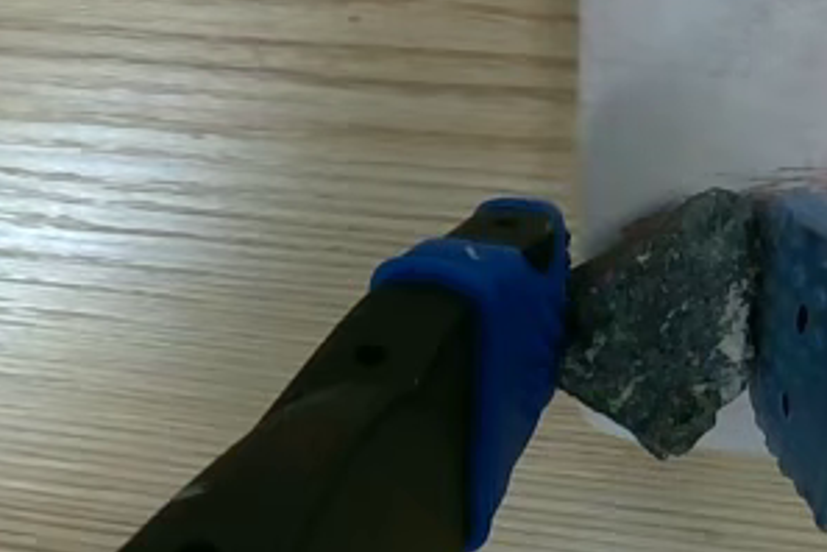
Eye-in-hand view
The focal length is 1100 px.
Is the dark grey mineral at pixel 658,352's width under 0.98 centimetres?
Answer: no
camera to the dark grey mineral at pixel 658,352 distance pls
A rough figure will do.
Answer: 13 centimetres
